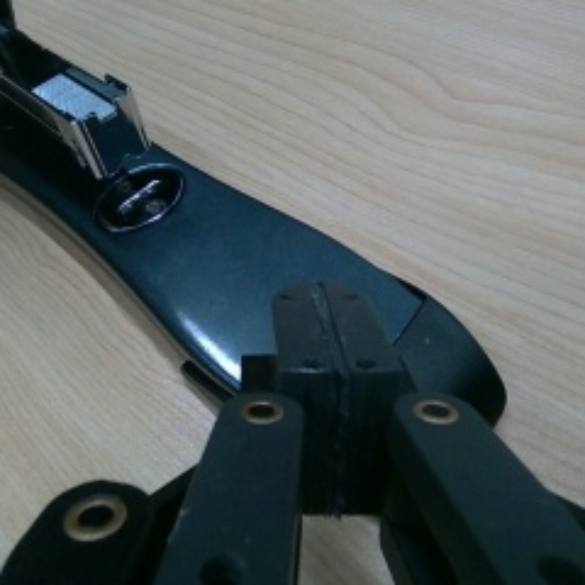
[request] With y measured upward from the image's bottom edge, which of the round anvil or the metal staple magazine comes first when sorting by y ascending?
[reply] the round anvil
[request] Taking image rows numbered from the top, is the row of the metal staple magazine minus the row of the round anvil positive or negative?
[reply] negative
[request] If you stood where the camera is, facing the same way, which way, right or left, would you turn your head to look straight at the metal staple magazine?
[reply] left
